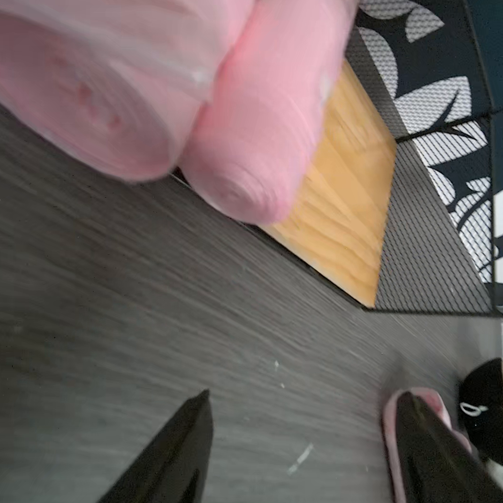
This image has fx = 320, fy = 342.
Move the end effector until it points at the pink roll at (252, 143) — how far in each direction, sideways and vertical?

Left by 1.5 centimeters and up by 6.6 centimeters.

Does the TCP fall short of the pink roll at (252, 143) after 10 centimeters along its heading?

No.

